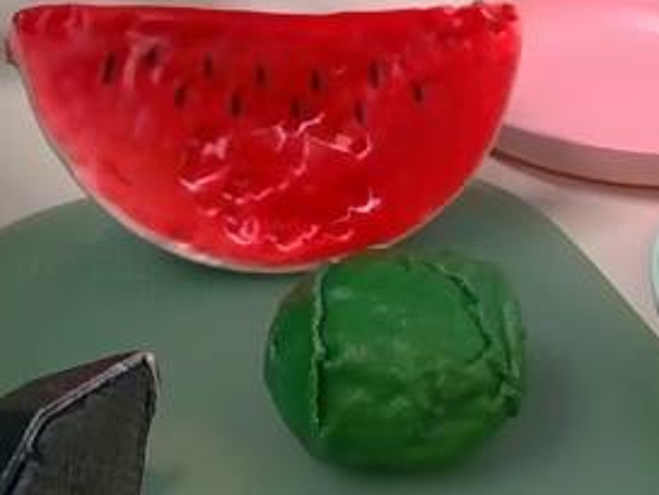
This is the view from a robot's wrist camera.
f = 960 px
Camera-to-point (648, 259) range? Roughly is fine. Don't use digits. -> Thirteen inches
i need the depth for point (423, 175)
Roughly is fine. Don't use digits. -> Twelve inches
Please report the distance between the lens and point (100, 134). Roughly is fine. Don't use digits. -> Twelve inches
